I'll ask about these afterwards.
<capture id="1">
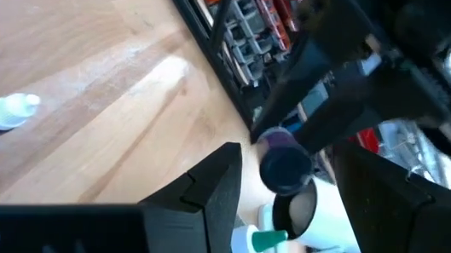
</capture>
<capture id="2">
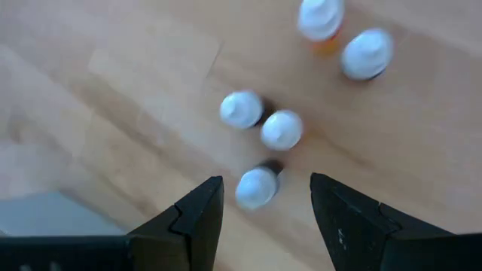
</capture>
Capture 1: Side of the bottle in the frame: left.
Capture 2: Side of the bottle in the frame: right.
